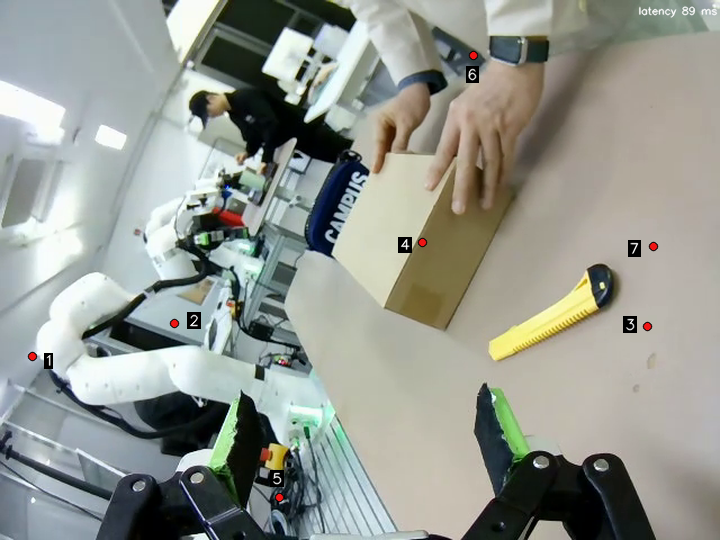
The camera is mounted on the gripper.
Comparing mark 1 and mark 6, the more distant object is mark 1.
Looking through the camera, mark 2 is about 5.65 metres away.
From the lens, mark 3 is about 0.25 metres away.
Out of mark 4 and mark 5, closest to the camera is mark 4.
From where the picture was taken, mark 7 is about 0.26 metres away.
